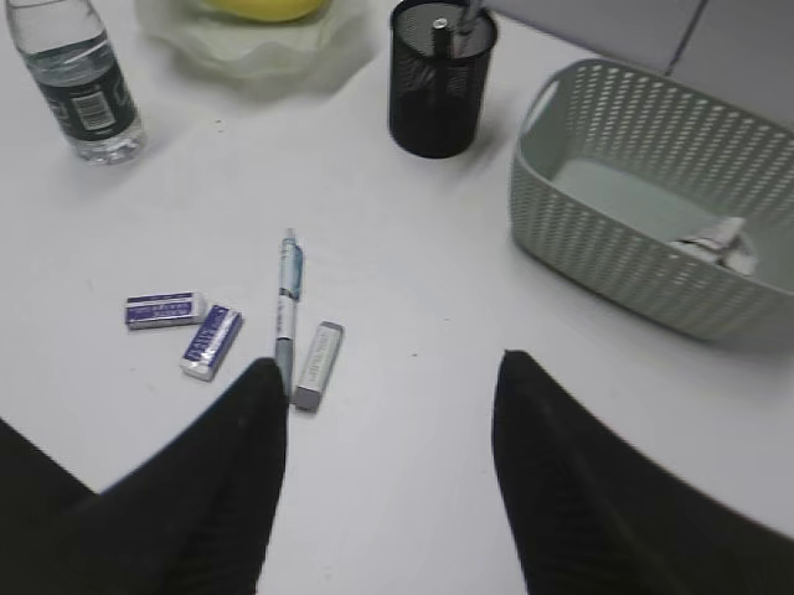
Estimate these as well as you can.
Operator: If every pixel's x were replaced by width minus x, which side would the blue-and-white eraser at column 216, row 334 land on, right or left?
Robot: right
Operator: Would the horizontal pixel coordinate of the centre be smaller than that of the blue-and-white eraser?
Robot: no
